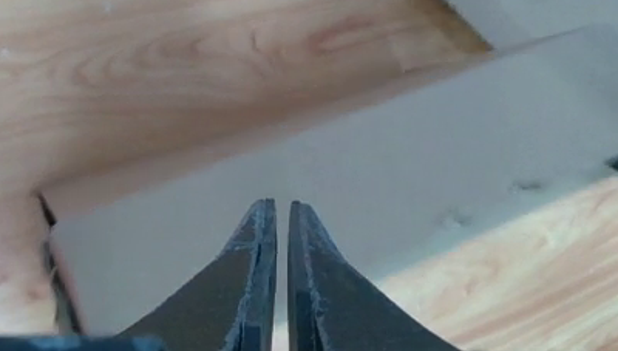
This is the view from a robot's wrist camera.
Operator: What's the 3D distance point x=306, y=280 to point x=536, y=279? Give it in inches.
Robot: roughly 18.4 inches
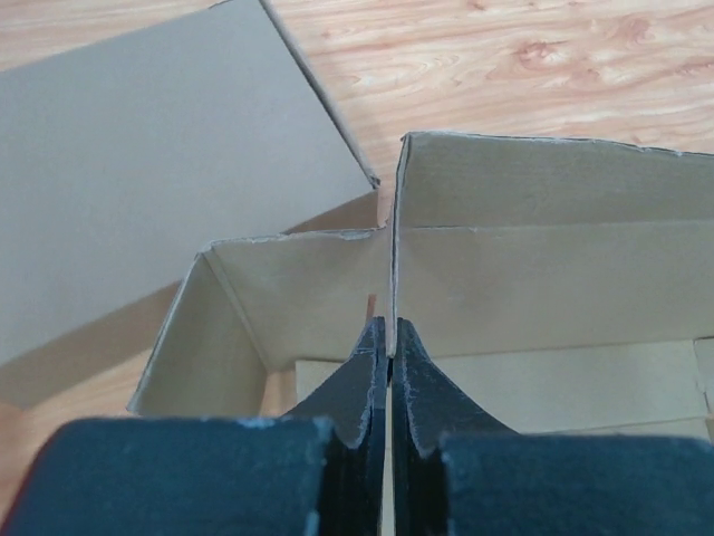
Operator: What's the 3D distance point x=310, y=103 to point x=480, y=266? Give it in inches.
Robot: roughly 7.6 inches
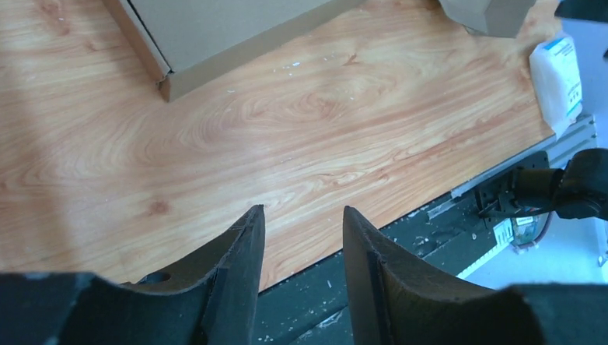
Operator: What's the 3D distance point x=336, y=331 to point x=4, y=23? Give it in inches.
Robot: roughly 16.0 inches
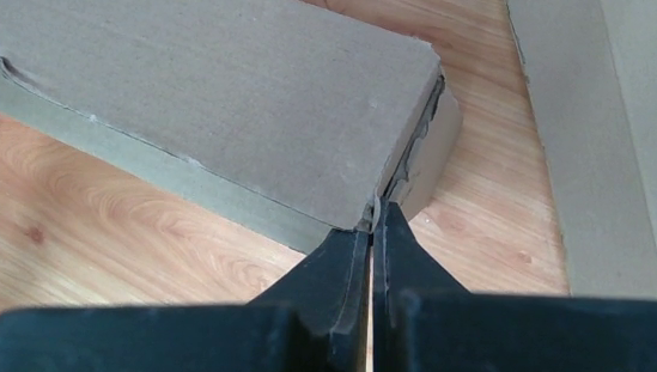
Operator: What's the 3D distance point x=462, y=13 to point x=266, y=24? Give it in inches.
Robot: roughly 7.2 inches
